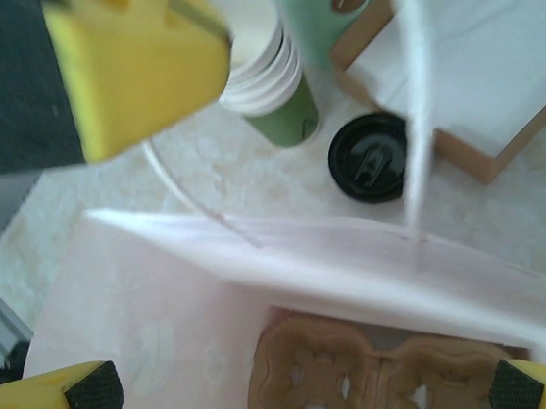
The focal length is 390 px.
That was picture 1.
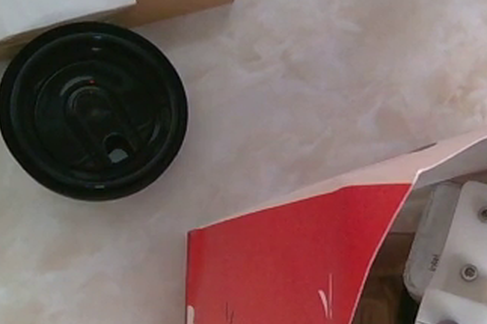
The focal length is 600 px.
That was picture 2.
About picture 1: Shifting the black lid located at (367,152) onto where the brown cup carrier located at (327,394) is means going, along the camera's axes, 1.7 inches left, 8.9 inches down and 2.1 inches back.
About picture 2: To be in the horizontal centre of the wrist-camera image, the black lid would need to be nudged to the right.
